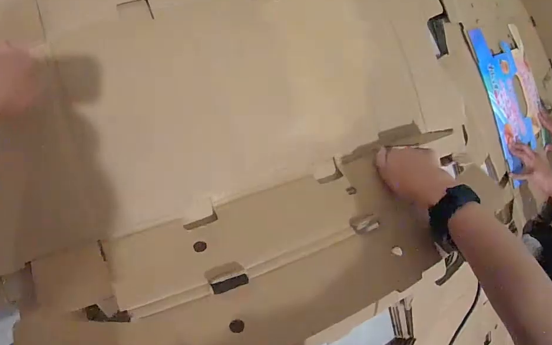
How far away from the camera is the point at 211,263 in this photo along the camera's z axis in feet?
1.158

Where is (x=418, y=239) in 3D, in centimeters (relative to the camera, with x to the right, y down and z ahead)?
(17.0, 7.3, 39.5)

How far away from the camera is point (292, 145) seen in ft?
1.509

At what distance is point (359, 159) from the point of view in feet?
1.591

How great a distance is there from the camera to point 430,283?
0.586 m

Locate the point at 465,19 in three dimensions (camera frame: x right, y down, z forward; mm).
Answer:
(509, -380, 771)

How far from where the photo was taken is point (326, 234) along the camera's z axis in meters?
0.394

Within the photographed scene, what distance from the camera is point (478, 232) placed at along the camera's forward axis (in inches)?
12.63

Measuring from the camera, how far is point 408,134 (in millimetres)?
526

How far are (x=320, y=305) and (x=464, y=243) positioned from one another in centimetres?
16.0

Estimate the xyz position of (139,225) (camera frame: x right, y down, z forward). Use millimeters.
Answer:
(-147, 58, 368)

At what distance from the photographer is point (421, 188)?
1.404 feet

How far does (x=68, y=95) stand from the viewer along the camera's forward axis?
13.61 inches
